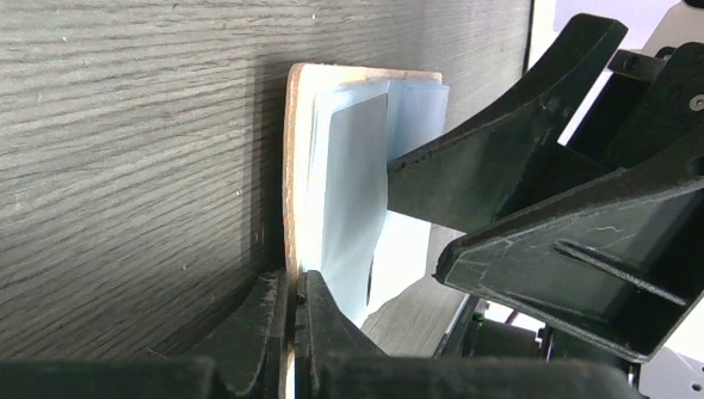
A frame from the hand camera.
The camera sees the spot at pixel x=234, y=105 at a depth of 12.0 centimeters.
Measured from the camera, the spot at pixel x=1, y=311 is 7.3 centimeters away.
The camera is separated from the spot at pixel x=321, y=182 by 15.0 centimeters.
The camera's distance to the spot at pixel x=369, y=26 comes out to 18.5 centimeters.
The segment joining the spot at pixel x=251, y=140 and the spot at pixel x=1, y=311 has a length of 7.0 centimeters.
Looking through the camera, the spot at pixel x=458, y=200 is about 21.4 centimeters away.
The spot at pixel x=251, y=140 is at a depth of 12.9 centimeters.
